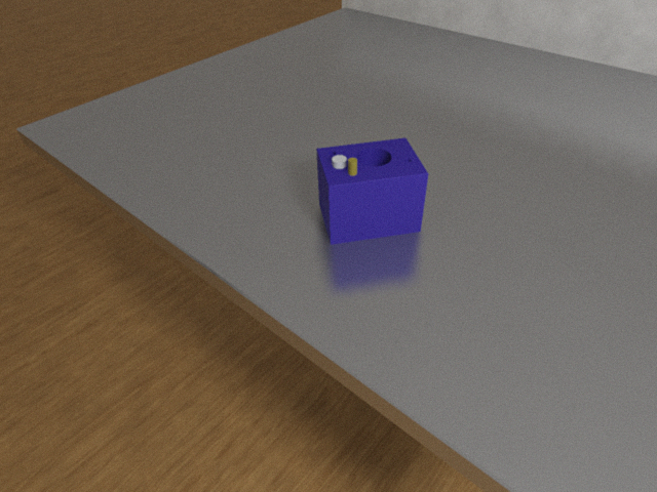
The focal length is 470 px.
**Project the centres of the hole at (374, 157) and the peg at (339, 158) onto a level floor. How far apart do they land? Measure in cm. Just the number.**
4

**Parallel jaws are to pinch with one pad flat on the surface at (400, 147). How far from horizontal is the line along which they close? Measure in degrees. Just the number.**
90

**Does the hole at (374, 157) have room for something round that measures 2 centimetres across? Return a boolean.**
true

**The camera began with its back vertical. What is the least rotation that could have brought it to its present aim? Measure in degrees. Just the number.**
42

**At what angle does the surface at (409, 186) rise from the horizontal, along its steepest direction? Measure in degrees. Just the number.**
90

